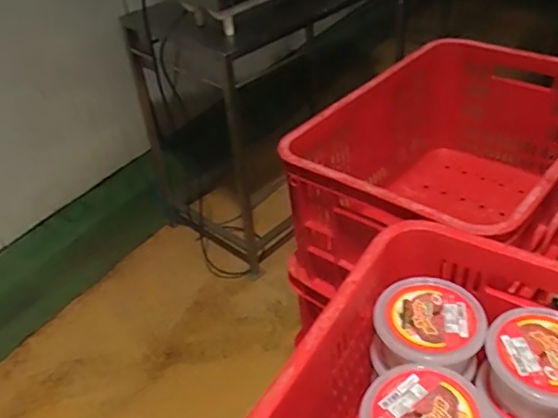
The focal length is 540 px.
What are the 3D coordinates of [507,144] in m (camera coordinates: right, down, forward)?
(0.481, -0.135, 1.113)

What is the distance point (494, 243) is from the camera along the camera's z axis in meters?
0.582

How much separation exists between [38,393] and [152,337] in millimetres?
365

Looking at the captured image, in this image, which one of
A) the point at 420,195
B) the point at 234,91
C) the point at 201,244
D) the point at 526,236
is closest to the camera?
the point at 526,236

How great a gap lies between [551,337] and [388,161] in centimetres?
59.3

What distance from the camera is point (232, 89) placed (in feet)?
5.324

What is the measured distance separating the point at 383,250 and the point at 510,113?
25.17 inches

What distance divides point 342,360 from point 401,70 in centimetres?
61.5

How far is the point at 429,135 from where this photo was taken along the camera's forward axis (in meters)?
1.114

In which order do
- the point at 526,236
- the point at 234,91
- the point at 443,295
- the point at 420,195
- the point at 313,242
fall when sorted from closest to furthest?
the point at 443,295, the point at 526,236, the point at 313,242, the point at 420,195, the point at 234,91

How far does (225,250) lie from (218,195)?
0.230m

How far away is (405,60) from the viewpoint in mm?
1015

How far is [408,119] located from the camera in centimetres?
104.7

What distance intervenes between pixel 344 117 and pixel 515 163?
0.435 m

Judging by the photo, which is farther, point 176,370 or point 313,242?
point 176,370

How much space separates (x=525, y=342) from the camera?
548 mm

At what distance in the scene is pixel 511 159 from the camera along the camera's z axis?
1119 millimetres

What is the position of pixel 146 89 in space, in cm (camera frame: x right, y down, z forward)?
(-46.6, -42.1, 192.6)

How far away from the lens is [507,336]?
0.554 m

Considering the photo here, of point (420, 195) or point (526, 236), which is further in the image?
point (420, 195)

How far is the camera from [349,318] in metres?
0.550

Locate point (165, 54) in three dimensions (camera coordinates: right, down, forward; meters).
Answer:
(-0.340, -0.465, 1.638)

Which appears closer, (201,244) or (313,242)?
(313,242)
